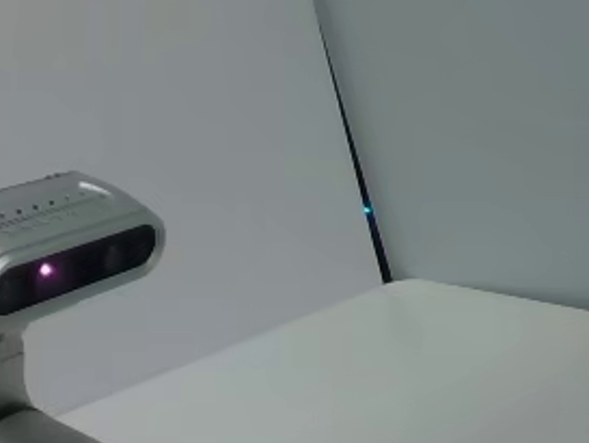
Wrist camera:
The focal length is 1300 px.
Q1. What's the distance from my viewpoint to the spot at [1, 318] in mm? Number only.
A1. 424

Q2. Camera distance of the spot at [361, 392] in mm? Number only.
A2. 808

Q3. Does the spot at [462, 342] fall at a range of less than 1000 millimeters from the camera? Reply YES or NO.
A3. YES

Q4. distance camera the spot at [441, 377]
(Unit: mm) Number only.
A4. 797

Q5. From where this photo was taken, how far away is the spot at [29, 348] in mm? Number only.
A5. 913

